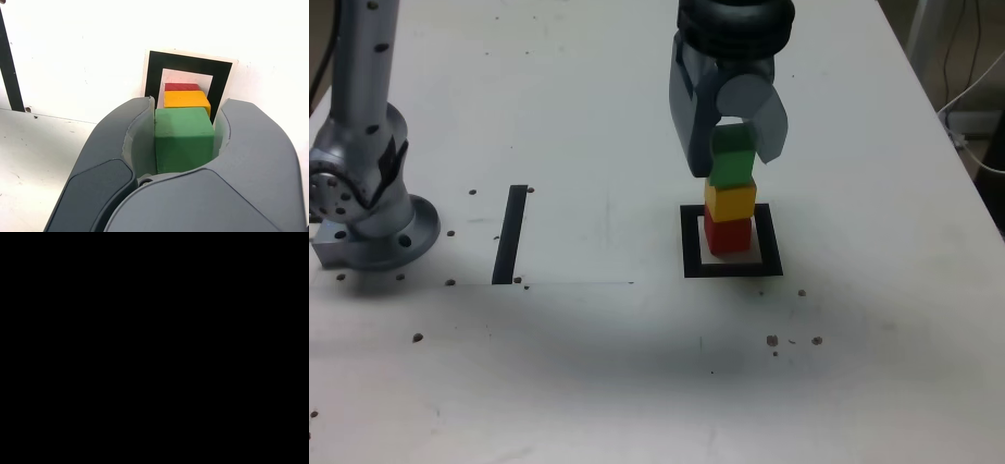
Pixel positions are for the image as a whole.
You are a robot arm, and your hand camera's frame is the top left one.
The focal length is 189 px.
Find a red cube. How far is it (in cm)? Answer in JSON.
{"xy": [181, 87], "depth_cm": 22.8}
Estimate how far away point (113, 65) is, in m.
0.230
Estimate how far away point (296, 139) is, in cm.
25.9
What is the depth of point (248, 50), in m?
0.211
